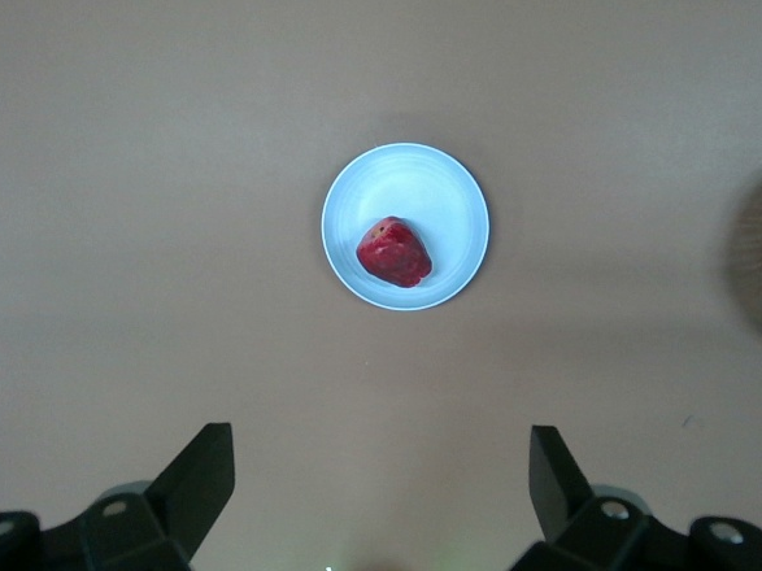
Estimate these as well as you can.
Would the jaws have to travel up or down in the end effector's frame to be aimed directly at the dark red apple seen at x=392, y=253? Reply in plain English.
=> In the tool frame, pointing straight at the dark red apple seen at x=392, y=253 requires the gripper to move up.
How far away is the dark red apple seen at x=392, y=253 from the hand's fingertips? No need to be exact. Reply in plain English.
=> From the fingertips, the distance to the dark red apple seen at x=392, y=253 comes to 40 centimetres.
